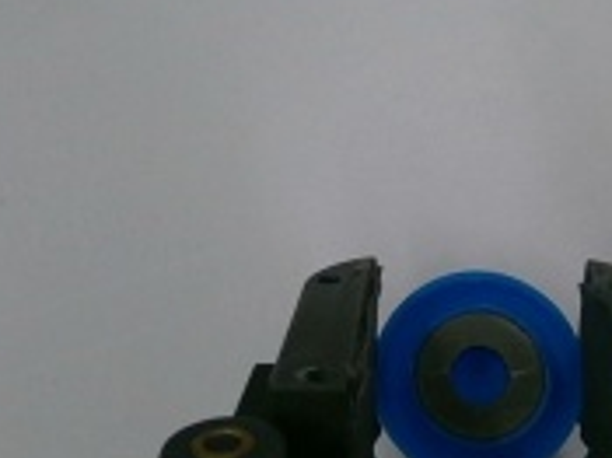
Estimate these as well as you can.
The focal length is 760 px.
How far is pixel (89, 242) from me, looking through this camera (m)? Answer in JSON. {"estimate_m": 0.147}
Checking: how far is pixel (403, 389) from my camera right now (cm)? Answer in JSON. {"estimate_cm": 8.6}
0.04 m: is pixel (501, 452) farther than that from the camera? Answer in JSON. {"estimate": true}
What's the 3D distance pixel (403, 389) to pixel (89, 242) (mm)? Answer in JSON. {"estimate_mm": 81}
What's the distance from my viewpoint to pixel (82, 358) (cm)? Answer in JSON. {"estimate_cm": 13.9}
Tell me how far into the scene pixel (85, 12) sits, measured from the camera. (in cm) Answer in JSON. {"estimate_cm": 16.6}
